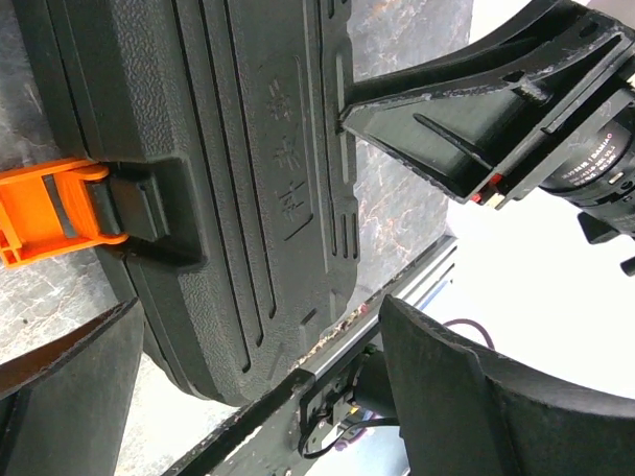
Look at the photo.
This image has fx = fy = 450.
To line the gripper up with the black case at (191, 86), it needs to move 24 millimetres left.
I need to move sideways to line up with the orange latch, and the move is 90 millimetres left.
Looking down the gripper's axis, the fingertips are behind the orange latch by 47 millimetres.
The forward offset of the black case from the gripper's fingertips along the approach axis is 62 millimetres.
